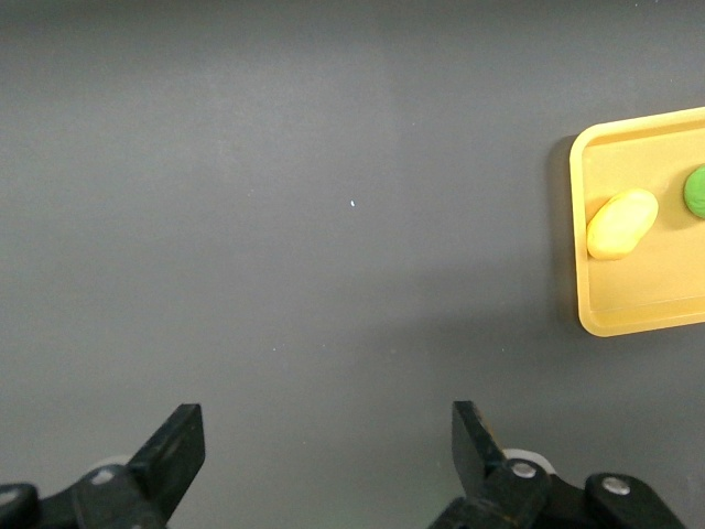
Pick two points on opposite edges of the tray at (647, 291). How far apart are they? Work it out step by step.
Physical span: about 26.1 cm
Edges: (636, 118), (648, 329)
Span in pixels = sqrt((648 - 636)^2 + (329 - 118)^2) = 211 px
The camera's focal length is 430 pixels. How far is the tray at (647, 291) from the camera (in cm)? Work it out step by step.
Depth = focal length * physical span / span in pixels = 430 * 26.1 / 211 = 53.2 cm
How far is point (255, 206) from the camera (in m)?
0.536
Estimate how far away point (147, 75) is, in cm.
50.7
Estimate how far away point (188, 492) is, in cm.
61.2
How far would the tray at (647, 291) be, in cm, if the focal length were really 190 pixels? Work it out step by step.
Depth = focal length * physical span / span in pixels = 190 * 26.1 / 211 = 23.5 cm
